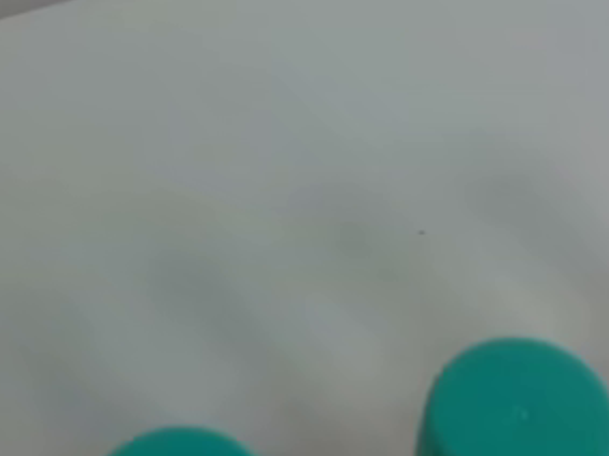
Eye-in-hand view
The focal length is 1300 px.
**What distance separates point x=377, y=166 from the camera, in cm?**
approximately 30.5 cm

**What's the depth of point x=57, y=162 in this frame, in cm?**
approximately 29.9 cm

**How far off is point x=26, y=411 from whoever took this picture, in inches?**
approximately 10.1 in

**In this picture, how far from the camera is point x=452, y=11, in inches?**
approximately 13.4 in

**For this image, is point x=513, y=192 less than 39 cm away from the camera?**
yes

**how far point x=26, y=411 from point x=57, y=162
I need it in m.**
approximately 0.066 m

